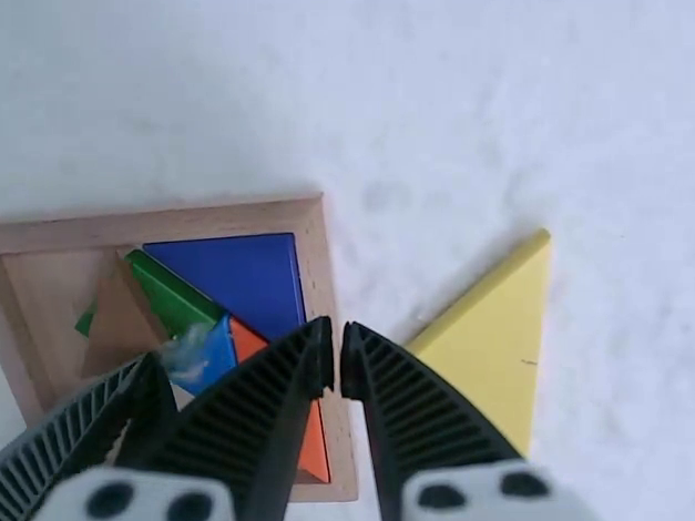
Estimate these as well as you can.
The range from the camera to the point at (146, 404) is 170 mm.
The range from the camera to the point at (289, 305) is 163 mm.
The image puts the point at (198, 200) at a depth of 161 mm.
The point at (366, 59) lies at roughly 137 mm from the camera.
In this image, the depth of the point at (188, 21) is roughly 140 mm.
